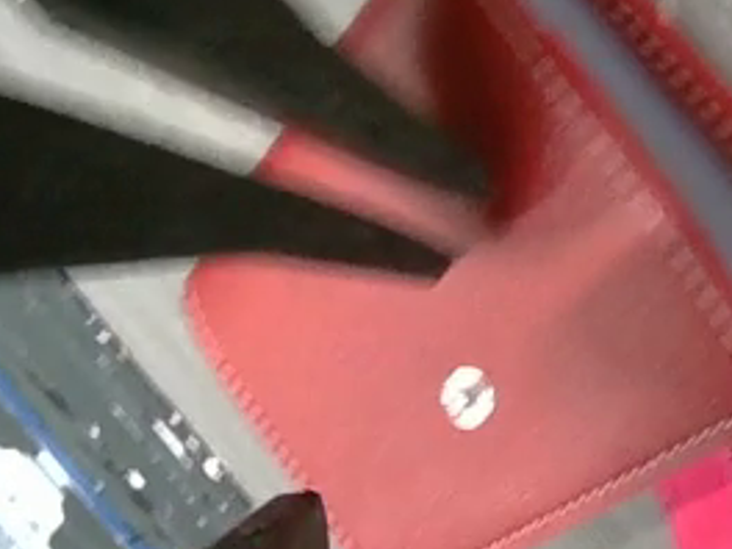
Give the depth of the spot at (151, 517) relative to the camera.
~33.1 centimetres.
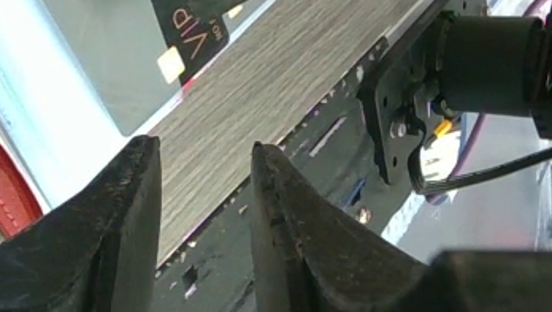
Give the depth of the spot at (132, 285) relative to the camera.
~10.0 centimetres.
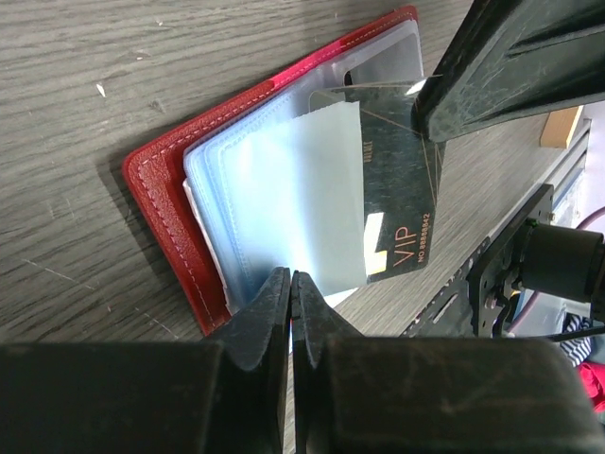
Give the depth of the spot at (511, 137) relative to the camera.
~33.7 centimetres.
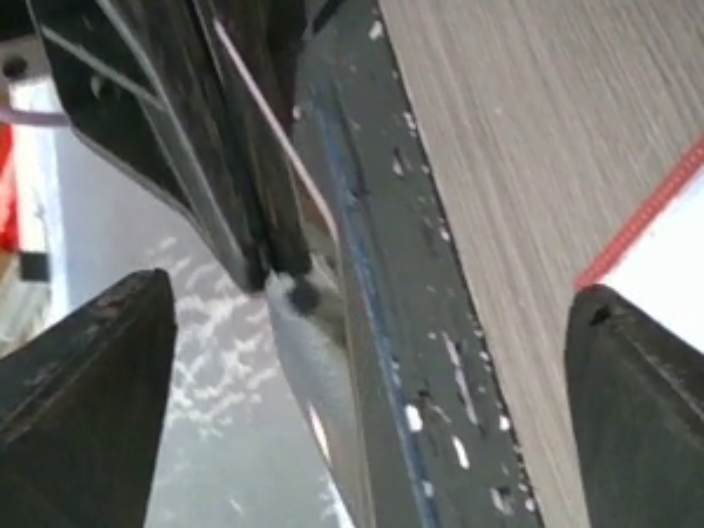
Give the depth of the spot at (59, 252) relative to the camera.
~87.5 centimetres.
